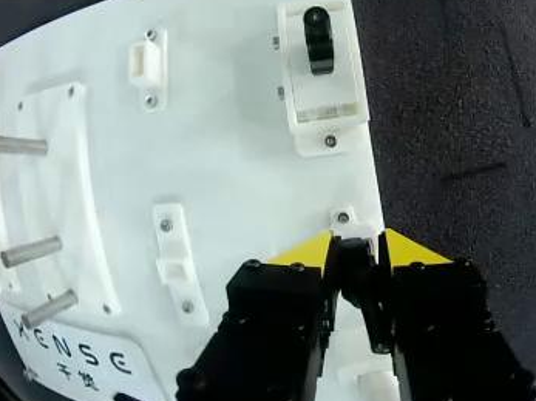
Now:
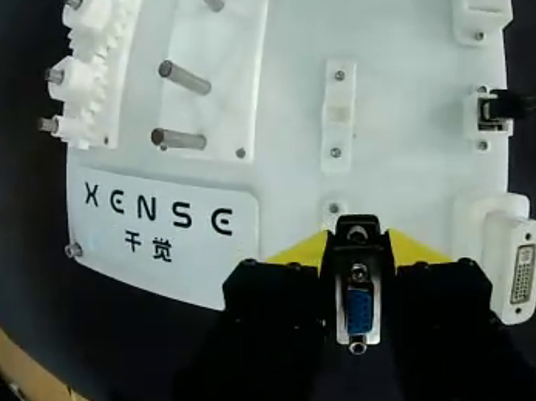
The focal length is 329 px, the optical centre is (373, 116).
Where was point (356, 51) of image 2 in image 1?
[179, 189]
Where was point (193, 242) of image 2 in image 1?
[107, 377]
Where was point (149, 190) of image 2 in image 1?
[57, 331]
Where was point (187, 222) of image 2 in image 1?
[95, 361]
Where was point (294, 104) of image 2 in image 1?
[136, 256]
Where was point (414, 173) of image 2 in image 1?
hidden
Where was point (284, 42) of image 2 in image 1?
[109, 184]
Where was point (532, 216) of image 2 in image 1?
hidden
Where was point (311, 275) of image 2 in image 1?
on the gripper
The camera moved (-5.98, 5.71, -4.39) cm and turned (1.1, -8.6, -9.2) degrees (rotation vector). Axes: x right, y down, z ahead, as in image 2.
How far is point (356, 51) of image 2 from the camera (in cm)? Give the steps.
Match in image 1: (179, 189)
Lens distortion: too large to triangulate
Estimated depth ≈ 17.6 cm
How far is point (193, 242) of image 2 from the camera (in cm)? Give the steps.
Match in image 1: (107, 377)
Lens distortion: too large to triangulate
Estimated depth ≈ 15.7 cm
